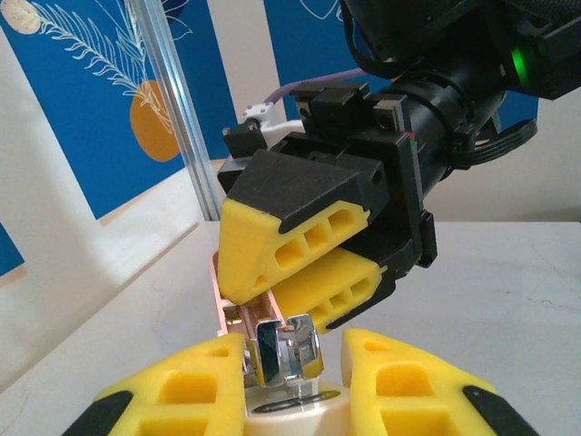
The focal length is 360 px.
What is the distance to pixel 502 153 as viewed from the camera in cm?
17.3

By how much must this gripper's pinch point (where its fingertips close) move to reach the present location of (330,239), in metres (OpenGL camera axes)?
(0.014, 0.026, -0.047)

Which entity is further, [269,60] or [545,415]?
[269,60]

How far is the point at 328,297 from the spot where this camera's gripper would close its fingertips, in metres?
0.068

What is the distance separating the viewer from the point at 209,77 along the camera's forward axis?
28.94 inches

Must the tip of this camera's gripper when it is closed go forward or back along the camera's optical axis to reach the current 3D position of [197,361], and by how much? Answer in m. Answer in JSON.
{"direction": "back", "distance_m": 0.019}

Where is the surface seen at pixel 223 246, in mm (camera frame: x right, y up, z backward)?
(-27, -12, -144)

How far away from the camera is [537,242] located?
1.669 ft

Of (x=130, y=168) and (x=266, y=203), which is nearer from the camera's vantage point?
(x=266, y=203)

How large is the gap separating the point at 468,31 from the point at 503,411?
210 mm

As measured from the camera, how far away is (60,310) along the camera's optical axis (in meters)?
0.563

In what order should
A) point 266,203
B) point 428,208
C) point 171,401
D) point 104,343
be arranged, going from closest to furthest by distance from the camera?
point 171,401
point 266,203
point 104,343
point 428,208

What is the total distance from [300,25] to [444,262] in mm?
462

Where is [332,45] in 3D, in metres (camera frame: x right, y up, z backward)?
(0.072, 0.297, -0.615)

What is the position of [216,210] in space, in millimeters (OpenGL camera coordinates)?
(-180, 17, -864)

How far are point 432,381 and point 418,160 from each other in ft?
0.392

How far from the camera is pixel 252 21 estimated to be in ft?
2.127

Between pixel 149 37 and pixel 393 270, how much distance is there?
2.450 ft

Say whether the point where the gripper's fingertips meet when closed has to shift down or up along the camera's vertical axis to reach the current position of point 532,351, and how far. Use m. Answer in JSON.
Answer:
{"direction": "down", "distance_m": 0.100}

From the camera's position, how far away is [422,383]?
0.213ft

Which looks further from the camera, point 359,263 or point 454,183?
point 454,183

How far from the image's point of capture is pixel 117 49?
2.153ft

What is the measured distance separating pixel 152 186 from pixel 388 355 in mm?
733

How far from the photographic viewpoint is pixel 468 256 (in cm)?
51.5

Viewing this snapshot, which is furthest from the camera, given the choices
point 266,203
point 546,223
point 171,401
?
point 546,223

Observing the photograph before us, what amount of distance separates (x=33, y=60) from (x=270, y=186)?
1.910 feet

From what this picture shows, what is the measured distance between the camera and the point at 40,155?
0.538 metres
